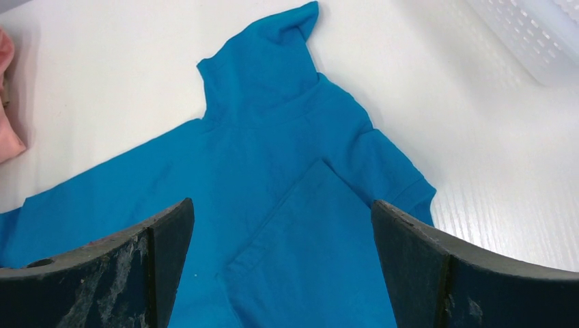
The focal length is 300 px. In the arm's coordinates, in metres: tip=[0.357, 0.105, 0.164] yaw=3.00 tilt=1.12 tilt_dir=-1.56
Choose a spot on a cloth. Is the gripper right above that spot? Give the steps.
Cloth: pixel (284, 164)
Going straight down, the gripper lands at: (330, 219)
Gap right in the image ≈ -0.046 m
Gap up in the image ≈ 0.057 m
Image right, in the arm's axes = (cos(yaw), sin(yaw)) = (cos(3.00), sin(3.00)) = (-0.990, 0.141)
Image up, in the arm's axes = (-sin(yaw), cos(yaw)) = (-0.141, -0.990)
Move = gap right × image right + gap up × image up = -0.046 × (-0.990, 0.141) + 0.057 × (-0.141, -0.990) = (0.038, -0.063) m
New position = tip + move = (0.357, 0.105) + (0.038, -0.063) = (0.395, 0.042) m
Distance to move = √(0.038² + (-0.063)²) = 0.074 m
Lined up (within 0.02 m)? 0.074 ≥ 0.02, so no
